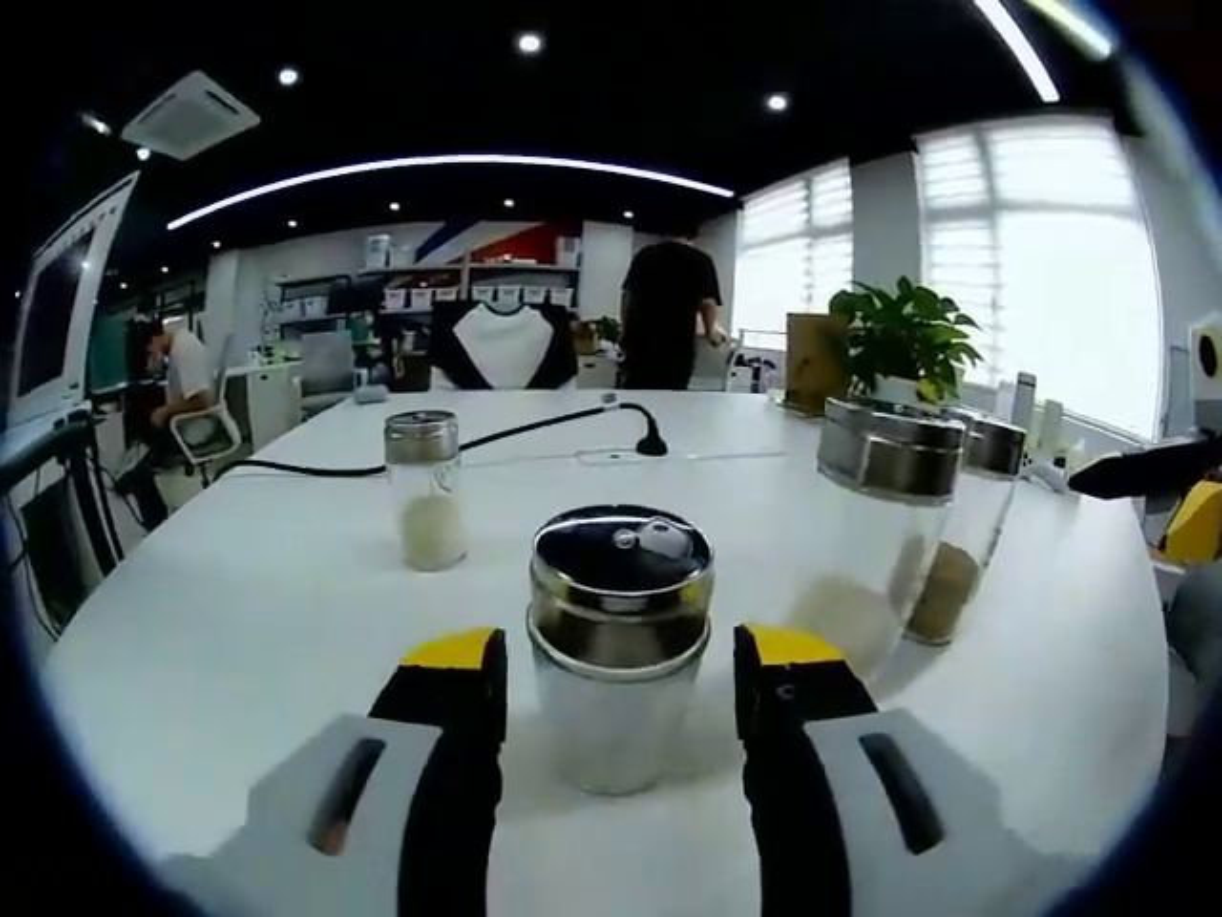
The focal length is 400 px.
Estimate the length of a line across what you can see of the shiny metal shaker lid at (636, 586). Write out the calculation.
Real size: about 4.0 cm
Edge pixels: (530, 583), (712, 589)
Size in the image = sqrt((712 - 530)^2 + (589 - 583)^2) = 182 px
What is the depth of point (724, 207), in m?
3.957
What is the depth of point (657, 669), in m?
0.079
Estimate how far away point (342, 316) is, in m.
2.844
